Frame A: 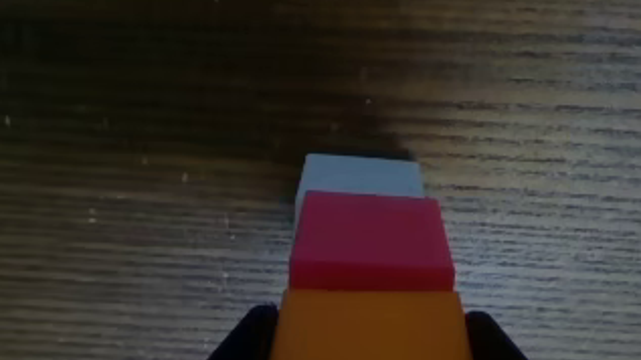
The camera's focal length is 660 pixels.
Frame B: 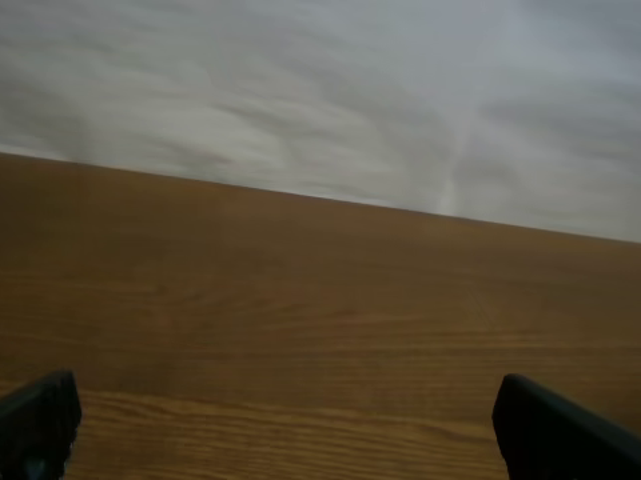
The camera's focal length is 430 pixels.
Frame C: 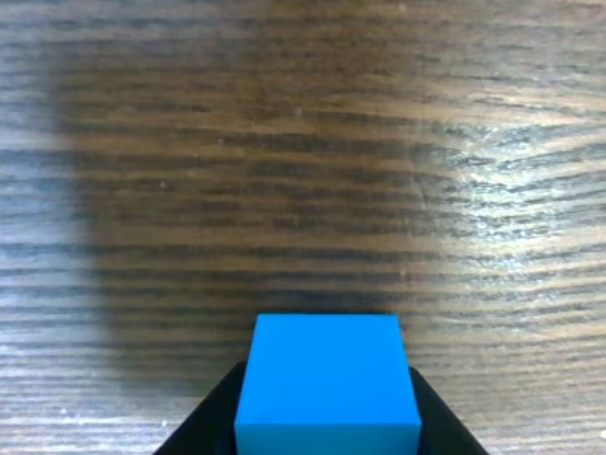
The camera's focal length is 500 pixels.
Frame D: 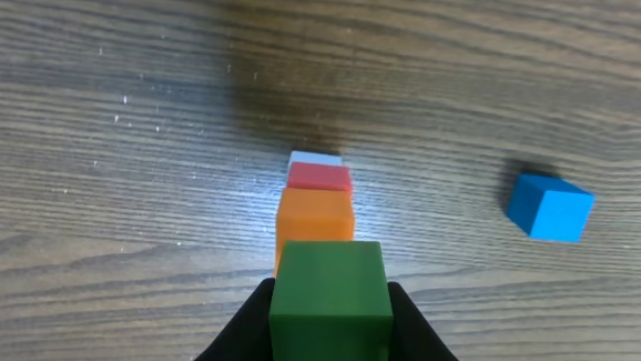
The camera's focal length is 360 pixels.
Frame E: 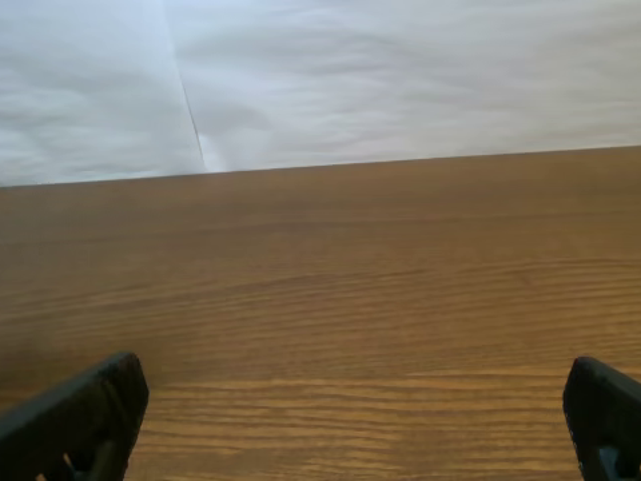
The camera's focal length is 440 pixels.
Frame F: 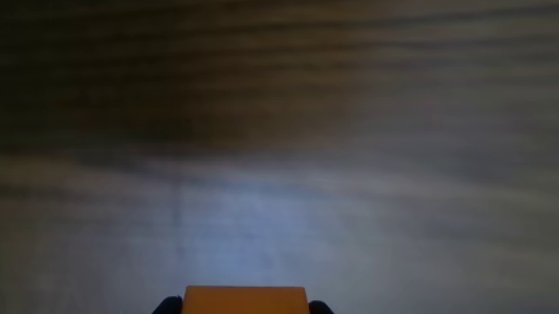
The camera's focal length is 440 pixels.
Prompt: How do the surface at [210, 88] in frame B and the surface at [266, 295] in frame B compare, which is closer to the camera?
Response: Weighing the surface at [210, 88] in frame B against the surface at [266, 295] in frame B for camera distance, the nearer is the surface at [266, 295] in frame B.

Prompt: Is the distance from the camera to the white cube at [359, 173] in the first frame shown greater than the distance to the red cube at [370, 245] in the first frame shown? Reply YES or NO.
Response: YES

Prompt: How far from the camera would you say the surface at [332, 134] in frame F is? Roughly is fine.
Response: The estimated depth of the surface at [332, 134] in frame F from the camera is 0.17 m.

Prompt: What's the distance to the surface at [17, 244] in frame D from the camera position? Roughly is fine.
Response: The estimated depth of the surface at [17, 244] in frame D from the camera is 0.20 m.

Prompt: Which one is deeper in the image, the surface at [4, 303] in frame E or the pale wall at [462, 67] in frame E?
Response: Between the pale wall at [462, 67] in frame E and the surface at [4, 303] in frame E, the more distant from the lens is the pale wall at [462, 67] in frame E.

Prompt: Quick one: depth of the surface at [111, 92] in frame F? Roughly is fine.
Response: The estimated depth of the surface at [111, 92] in frame F from the camera is 0.15 m.

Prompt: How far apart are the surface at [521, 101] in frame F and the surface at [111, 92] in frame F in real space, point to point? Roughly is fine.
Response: The vector from the surface at [521, 101] in frame F to the surface at [111, 92] in frame F has a length of 0.15 m.

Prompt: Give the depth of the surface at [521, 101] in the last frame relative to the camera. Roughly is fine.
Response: Measured from the camera, the surface at [521, 101] in the last frame is 0.17 m away.

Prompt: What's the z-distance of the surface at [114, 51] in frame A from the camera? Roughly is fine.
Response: The distance from the camera to the surface at [114, 51] in frame A is 0.14 m.

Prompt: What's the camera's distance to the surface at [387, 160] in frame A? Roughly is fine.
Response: The camera is separated from the surface at [387, 160] in frame A by 0.15 m.

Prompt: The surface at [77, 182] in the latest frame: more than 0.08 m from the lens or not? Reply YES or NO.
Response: YES

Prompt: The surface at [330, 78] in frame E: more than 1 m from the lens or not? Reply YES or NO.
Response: NO

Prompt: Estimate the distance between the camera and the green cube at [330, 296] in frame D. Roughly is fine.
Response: The camera sees the green cube at [330, 296] in frame D at a depth of 0.08 m.

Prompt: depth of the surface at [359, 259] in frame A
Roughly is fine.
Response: Judging by eye, the surface at [359, 259] in frame A is 0.10 m from the camera.

